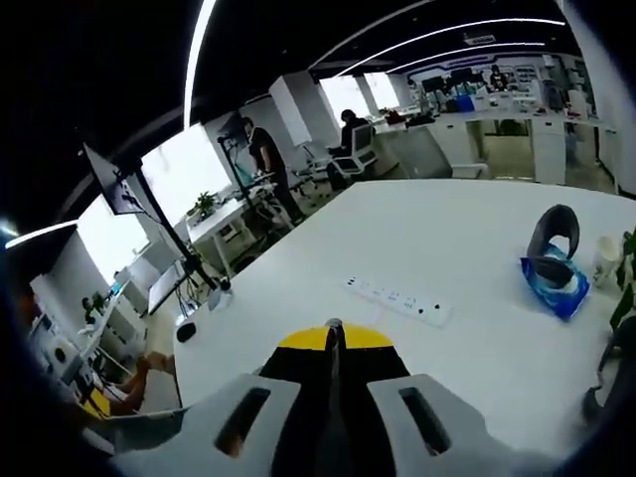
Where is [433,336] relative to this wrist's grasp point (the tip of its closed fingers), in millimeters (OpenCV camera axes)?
(167, 126, 169)

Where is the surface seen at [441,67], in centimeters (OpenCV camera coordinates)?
(302.4, -443.7, 375.2)

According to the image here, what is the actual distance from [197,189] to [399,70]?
20.963 feet

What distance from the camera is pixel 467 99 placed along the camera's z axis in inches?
81.59

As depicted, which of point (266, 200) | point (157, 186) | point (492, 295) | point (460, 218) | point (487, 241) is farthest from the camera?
point (157, 186)

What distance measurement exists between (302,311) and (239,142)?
5.580ft

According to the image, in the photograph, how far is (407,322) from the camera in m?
0.35

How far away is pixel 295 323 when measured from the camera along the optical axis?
17.98 inches

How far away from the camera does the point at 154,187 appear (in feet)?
10.36

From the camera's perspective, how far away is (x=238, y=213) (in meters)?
2.11

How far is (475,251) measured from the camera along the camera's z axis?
401 mm

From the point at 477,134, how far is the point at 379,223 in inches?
104.06

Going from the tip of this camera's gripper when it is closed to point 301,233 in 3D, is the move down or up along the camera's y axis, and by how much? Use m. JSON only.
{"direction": "up", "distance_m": 0.047}

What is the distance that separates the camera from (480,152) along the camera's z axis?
7.140 ft

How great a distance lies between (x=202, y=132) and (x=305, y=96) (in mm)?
2394

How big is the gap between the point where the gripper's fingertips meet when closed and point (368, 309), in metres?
0.31

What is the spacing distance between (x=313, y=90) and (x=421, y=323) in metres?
4.78

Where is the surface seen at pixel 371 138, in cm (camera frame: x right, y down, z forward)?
(53.3, -119.5, 249.9)

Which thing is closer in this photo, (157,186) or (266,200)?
(266,200)

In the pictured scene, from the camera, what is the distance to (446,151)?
81.29 inches

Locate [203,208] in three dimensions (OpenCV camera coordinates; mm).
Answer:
(-1906, -342, 2736)

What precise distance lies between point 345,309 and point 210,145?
475.0cm

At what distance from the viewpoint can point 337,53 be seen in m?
3.40

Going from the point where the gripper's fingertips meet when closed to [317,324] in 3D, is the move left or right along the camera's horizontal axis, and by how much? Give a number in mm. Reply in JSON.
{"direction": "left", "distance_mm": 39}

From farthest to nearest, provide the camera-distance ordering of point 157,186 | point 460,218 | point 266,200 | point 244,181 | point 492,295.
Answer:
point 157,186 > point 266,200 > point 244,181 > point 460,218 > point 492,295

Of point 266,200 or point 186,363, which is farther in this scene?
point 266,200

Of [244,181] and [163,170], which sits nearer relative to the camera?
[244,181]
